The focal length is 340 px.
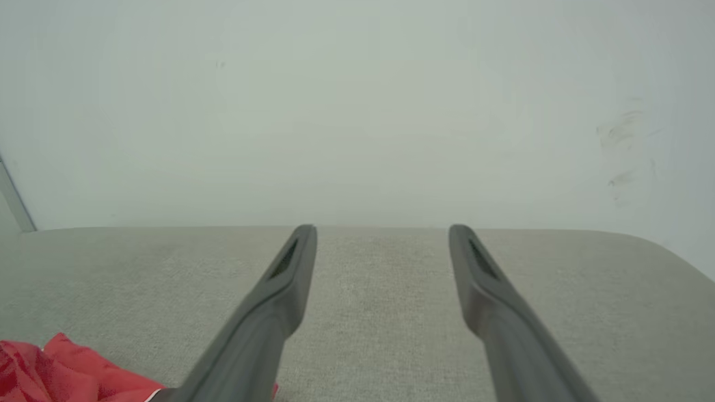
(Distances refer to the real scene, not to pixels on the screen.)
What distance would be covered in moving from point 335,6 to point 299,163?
0.968 ft

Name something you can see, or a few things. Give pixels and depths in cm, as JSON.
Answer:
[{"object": "garment", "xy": [38, 396], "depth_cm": 20.7}]

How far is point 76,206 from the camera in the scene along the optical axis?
878mm

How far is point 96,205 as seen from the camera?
2.805 ft

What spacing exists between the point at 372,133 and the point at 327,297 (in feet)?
1.286

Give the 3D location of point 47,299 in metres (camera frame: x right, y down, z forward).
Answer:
(-0.350, 0.111, 0.380)

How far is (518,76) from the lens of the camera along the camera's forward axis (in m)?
0.572

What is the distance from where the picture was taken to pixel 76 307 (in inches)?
14.12

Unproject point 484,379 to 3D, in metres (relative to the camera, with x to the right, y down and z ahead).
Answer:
(0.097, 0.136, 0.242)

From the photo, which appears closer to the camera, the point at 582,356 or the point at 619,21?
the point at 582,356

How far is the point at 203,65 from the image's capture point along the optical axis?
67.5 centimetres

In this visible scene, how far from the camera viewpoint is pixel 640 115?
0.553 meters

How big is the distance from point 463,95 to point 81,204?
951mm

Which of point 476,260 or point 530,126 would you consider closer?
point 476,260

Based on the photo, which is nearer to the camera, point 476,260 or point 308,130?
point 476,260

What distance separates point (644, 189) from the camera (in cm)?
59.1

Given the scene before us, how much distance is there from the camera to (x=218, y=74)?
675 mm

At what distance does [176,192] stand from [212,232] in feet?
1.094
